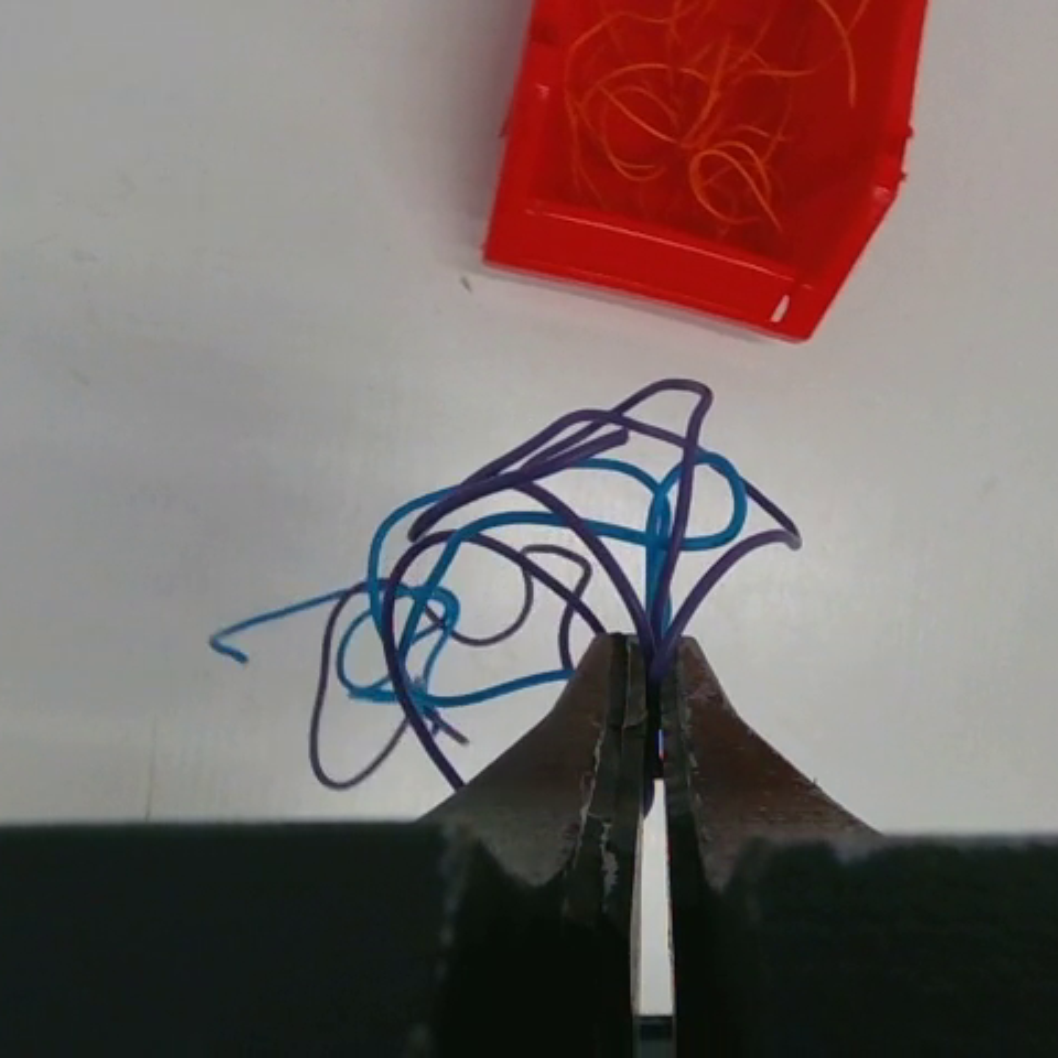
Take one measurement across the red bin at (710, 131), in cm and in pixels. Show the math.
Real span ≈ 12.4 cm
Edges: (509, 109), (902, 177)
Apparent span = √((902 - 509)² + (177 - 109)²) = 399 px
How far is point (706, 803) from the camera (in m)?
0.08
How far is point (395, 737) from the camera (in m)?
0.35
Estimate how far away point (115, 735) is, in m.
0.33
